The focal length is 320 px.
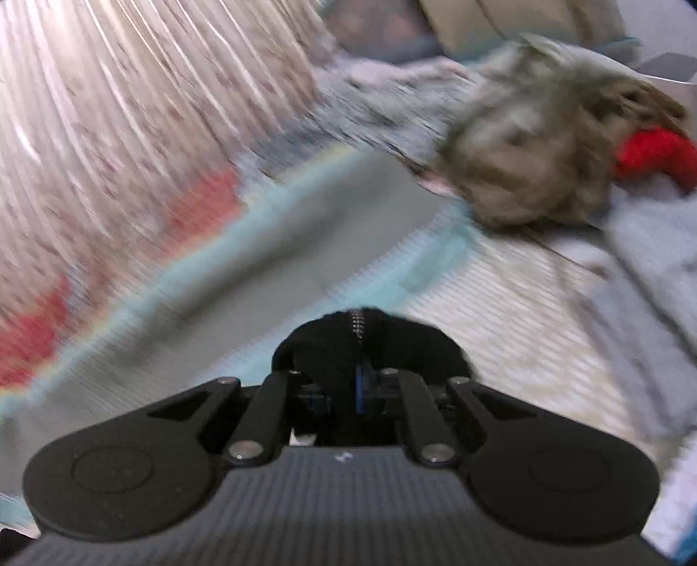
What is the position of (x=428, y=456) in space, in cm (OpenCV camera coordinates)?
(1.6, 3.4, 5.3)

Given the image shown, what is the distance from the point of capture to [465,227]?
0.312 meters

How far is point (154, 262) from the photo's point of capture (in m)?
0.662

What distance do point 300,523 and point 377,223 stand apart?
0.404 metres

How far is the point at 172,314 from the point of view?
1.626 ft

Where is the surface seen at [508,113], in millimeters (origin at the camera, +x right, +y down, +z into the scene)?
(142, -140, 227)

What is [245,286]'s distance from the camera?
0.488m

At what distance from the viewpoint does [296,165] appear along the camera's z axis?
0.574 metres

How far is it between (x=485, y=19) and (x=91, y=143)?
125.5cm

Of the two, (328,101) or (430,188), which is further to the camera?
(328,101)

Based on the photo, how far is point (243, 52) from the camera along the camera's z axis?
0.937 metres

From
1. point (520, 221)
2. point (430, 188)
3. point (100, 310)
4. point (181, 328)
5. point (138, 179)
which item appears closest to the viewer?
point (520, 221)

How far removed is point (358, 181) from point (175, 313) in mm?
376

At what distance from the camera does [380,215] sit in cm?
43.6

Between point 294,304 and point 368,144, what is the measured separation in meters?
0.306

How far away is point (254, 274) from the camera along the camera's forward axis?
1.629 ft

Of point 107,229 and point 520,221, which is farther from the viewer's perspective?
point 107,229
